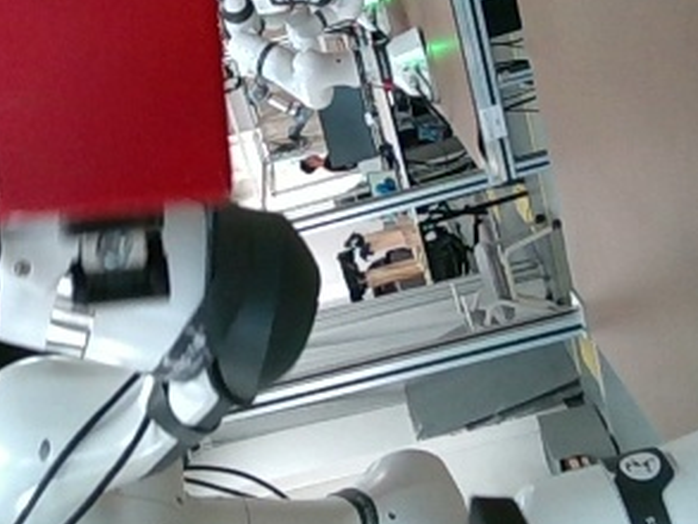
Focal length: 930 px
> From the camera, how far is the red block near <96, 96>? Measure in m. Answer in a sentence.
The camera sees the red block near <96, 96> at a depth of 0.198 m.
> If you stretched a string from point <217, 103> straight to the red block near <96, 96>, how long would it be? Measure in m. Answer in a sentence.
The distance from point <217, 103> to the red block near <96, 96> is 0.027 m.
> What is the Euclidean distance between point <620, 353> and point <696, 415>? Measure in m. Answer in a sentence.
Point <696, 415> lies at a distance from point <620, 353> of about 0.290 m.
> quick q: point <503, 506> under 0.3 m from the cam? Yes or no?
Yes
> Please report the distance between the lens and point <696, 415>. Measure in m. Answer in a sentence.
In this image, the depth of point <696, 415> is roughly 1.138 m.
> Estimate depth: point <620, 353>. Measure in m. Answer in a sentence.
The distance between the camera and point <620, 353> comes out to 1.425 m.
